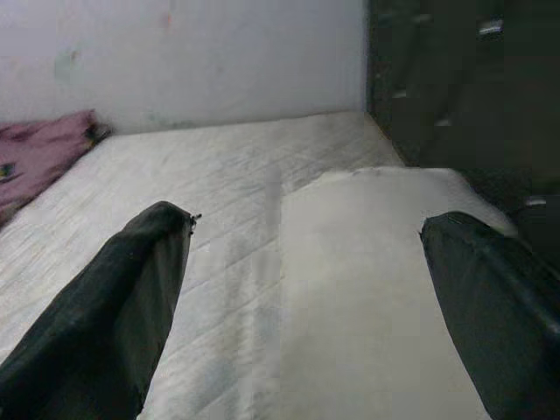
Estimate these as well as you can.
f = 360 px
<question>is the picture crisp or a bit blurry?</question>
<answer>it's a bit blurry and grainy, with fairly dim lighting.</answer>
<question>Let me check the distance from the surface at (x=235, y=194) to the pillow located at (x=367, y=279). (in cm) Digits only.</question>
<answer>57</answer>
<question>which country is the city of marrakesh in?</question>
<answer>marrakesh is in morocco.</answer>
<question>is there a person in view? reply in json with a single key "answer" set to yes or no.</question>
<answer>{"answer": "no"}</answer>
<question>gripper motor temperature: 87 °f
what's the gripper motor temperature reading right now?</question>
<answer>the gripper motor is reading 87 °f.</answer>
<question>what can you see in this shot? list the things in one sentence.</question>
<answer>there's a pale quilted surface, a white pillow-like thing, some purplish cloth, a pale wall, a dark panel with shiny bits, and two dark gripper fingers.</answer>
